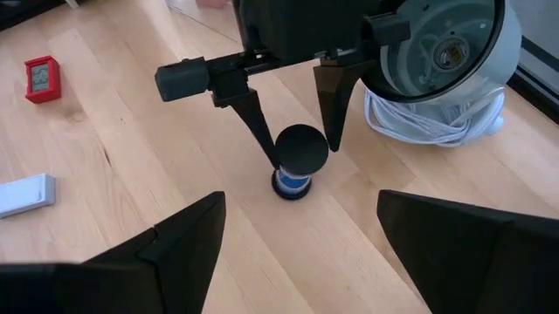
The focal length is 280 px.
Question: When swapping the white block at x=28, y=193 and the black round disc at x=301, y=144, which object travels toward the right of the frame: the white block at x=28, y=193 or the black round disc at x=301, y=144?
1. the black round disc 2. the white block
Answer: 2

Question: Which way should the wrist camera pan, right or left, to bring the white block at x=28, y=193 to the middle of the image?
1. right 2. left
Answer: 2

